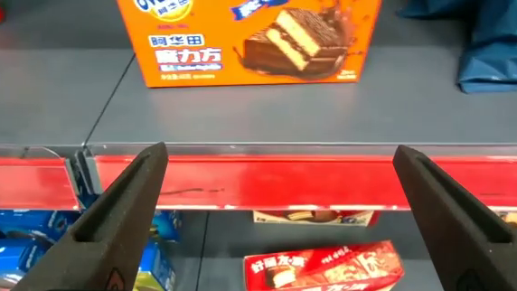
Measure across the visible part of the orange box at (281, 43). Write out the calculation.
Physical size ≈ 17.4 cm
Opposite edges: (133, 43), (368, 43)
Size in pixels = 368 − 133 = 235 px
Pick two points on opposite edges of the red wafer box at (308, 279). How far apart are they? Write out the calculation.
Physical size ≈ 23.8 cm
Opposite edges: (246, 286), (402, 269)
Size in pixels = √((402 − 246)² + (286 − 269)²) = 157 px
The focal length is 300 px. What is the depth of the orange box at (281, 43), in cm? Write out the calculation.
Distance from the camera = focal length × physical size / size in pixels = 300 × 17.4 / 235 = 22.2 cm
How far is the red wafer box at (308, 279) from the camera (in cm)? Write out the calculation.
Distance from the camera = focal length × physical size / size in pixels = 300 × 23.8 / 157 = 45.5 cm
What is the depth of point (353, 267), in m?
0.449
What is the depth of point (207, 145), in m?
0.201
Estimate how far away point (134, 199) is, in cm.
8.9
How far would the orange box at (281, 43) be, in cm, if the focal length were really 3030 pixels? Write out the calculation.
Distance from the camera = focal length × physical size / size in pixels = 3030 × 17.4 / 235 = 224.3 cm
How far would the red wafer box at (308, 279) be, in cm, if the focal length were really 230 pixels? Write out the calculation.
Distance from the camera = focal length × physical size / size in pixels = 230 × 23.8 / 157 = 34.9 cm
